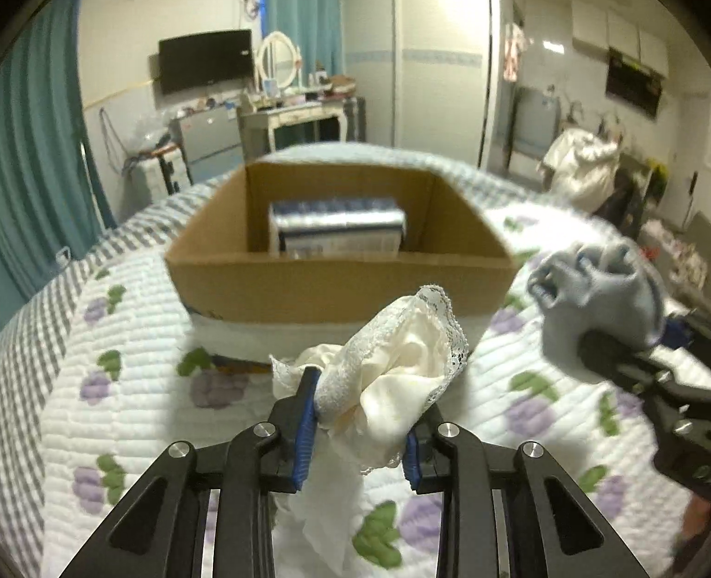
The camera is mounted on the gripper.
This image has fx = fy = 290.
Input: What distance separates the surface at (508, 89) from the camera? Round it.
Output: 1.81 m.
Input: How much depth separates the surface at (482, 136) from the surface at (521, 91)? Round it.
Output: 0.31 m.
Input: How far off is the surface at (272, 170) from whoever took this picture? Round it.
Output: 0.27 m.
